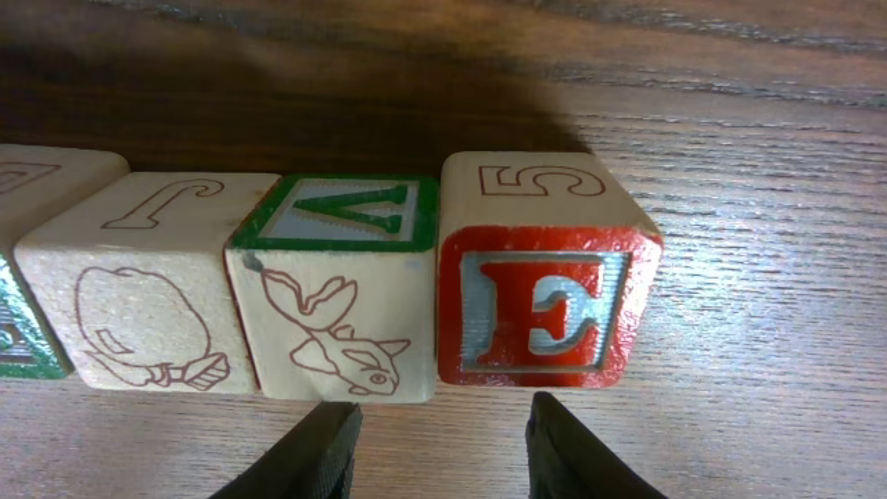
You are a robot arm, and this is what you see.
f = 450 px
[request] Which way along the image's horizontal axis does the tan block at column 121, row 264 need to go to meet the red-marked block at column 552, row 240? Reply with left or right.
[reply] right
[request] The red-marked block at column 552, row 240 is the target. Which way does the green block at column 325, row 212 have to move in the image to reach it, right or left?
[reply] right
